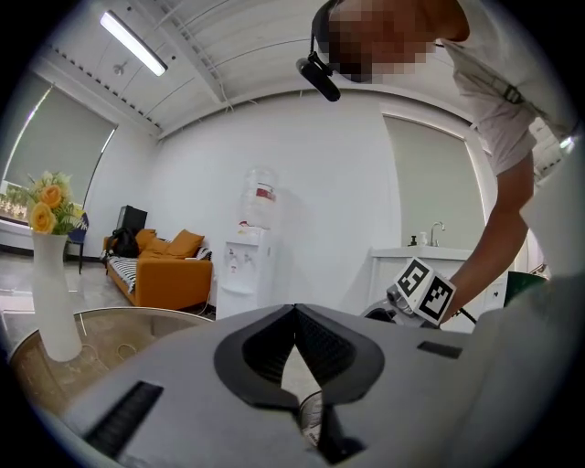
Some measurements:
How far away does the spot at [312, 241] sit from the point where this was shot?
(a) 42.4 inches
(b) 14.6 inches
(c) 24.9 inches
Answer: (a) 42.4 inches
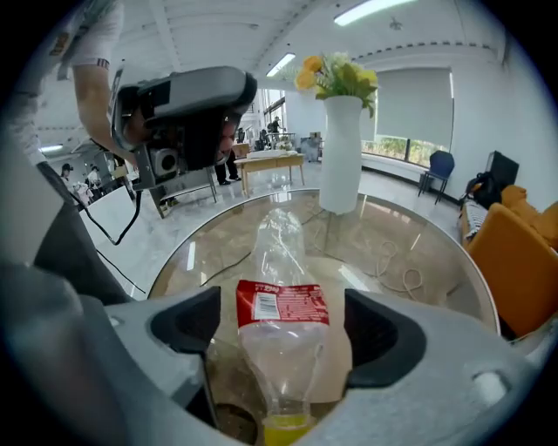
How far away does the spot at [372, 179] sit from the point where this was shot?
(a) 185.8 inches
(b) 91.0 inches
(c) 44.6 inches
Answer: (b) 91.0 inches
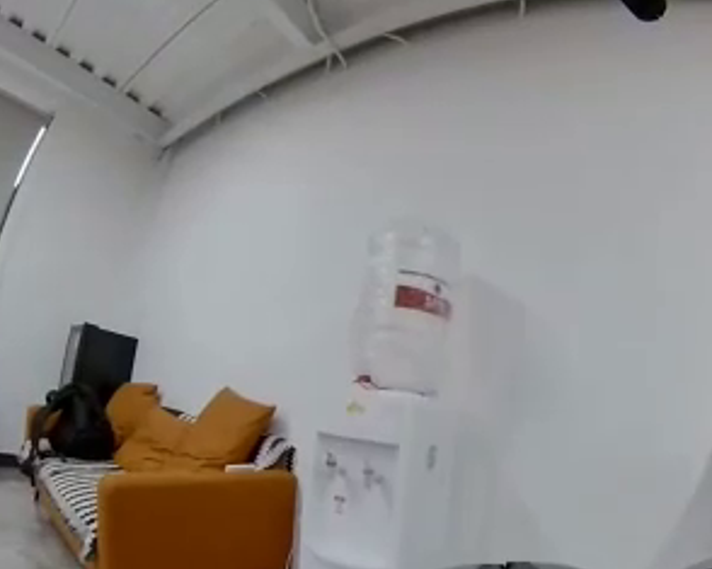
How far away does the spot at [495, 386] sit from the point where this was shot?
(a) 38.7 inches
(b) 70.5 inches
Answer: (a) 38.7 inches
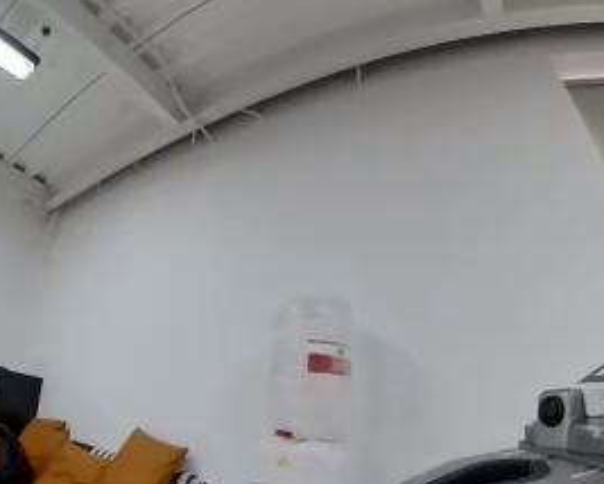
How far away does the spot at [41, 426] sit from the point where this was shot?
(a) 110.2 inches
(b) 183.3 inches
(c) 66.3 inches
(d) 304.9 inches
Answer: (c) 66.3 inches
